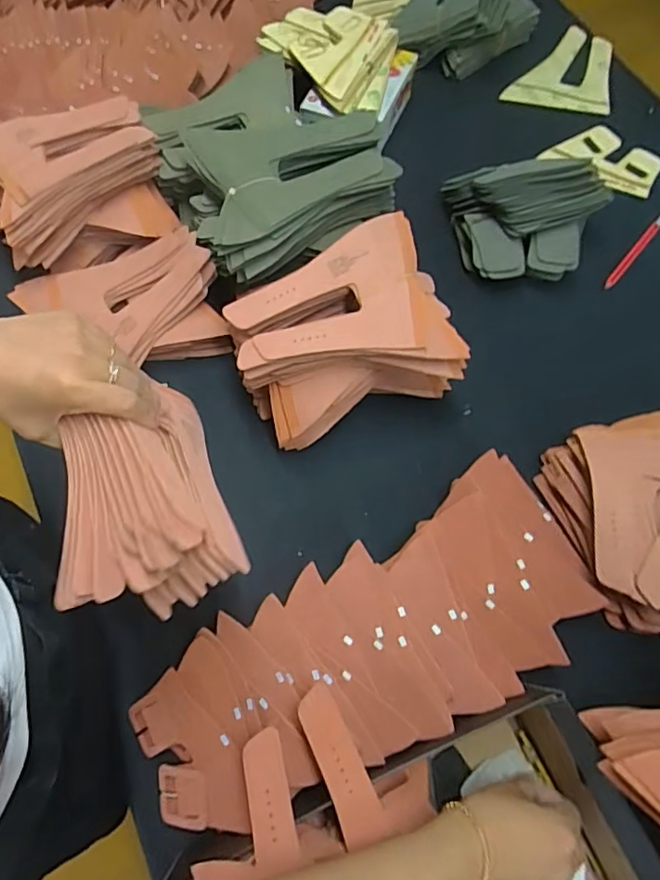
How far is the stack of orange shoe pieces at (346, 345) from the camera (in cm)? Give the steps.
Opposite edges: (244, 386), (436, 295)
Real span ≈ 22.2 cm
Span in the image = √((436 - 244)² + (386 - 295)²) = 212 px
Focal length ≈ 550 px
Depth = focal length · real span / span in the image = 550 · 22.2 / 212 = 57.6 cm
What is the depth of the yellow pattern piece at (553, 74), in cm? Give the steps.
Opposite edges: (499, 95), (609, 94)
Real span ≈ 16.5 cm
Span in the image = √((609 - 499)² + (95 - 94)²) = 110 px
Depth = focal length · real span / span in the image = 550 · 16.5 / 110 = 82.5 cm
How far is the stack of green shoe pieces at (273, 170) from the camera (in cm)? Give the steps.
Opposite edges: (178, 214), (375, 114)
Real span ≈ 25.0 cm
Span in the image = √((375 - 178)² + (214 - 114)²) = 221 px
Depth = focal length · real span / span in the image = 550 · 25.0 / 221 = 62.2 cm
